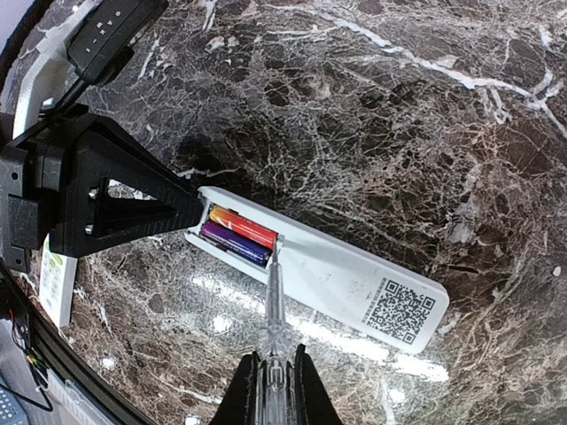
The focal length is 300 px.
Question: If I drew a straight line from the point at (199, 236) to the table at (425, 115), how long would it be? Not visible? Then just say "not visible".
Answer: 14.5 centimetres

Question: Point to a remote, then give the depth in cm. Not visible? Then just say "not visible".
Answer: (337, 270), 14.1 centimetres

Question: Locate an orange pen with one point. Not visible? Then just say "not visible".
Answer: not visible

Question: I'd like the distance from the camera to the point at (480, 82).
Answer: 13.1 centimetres

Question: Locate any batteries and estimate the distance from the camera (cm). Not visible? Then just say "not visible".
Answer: (244, 227), 16.2 centimetres

